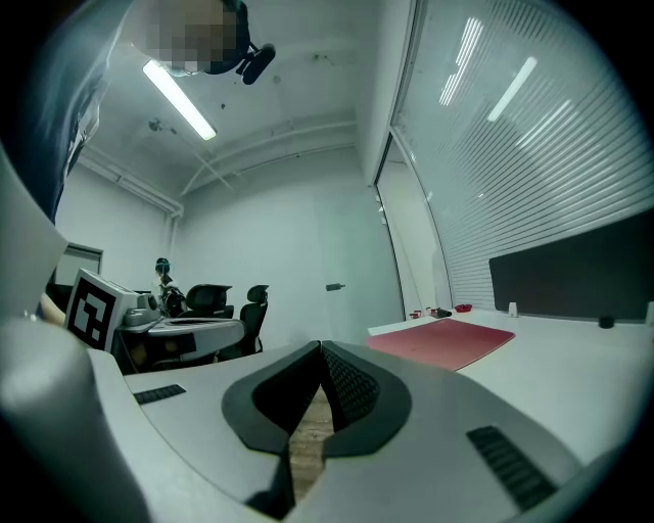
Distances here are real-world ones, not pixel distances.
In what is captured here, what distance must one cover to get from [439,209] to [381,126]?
1.125m

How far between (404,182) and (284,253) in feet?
7.177

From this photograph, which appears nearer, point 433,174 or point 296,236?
point 433,174

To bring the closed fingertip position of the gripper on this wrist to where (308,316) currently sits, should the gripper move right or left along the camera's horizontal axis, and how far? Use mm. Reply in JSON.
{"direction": "left", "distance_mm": 207}

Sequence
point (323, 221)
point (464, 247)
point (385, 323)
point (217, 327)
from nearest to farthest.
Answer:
point (217, 327)
point (464, 247)
point (385, 323)
point (323, 221)

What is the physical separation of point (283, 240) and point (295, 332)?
50.04 inches

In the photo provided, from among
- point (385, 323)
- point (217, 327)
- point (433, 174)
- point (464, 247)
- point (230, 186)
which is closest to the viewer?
point (217, 327)

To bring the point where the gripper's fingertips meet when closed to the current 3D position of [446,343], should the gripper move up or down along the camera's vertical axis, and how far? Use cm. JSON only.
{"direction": "down", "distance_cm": 22.5}

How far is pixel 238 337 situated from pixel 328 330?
1871 mm

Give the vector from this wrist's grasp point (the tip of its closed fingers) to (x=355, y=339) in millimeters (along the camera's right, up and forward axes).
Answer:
(380, -913, 1647)

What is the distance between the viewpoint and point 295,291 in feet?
6.505

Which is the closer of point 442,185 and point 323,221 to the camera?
point 442,185

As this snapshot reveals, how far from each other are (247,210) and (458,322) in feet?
9.254

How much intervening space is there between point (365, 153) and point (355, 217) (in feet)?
3.230

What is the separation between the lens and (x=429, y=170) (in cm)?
85.2

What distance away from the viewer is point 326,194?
2.126 meters

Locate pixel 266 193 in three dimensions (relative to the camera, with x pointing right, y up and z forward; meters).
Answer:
(-0.966, 1.118, 2.333)

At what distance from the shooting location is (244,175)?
2497mm

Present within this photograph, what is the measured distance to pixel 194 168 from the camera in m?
2.297

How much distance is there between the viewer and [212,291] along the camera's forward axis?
82.9 cm

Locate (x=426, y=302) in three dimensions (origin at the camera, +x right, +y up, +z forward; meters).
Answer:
(1.456, -0.597, 1.926)

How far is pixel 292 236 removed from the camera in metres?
2.122

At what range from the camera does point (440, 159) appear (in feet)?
2.344

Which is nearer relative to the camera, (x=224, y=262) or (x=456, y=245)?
(x=456, y=245)

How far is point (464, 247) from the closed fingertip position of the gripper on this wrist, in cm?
101.2

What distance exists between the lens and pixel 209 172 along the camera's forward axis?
244.8 cm

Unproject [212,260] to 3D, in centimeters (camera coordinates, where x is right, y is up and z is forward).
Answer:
(-191.7, 0.3, 228.2)
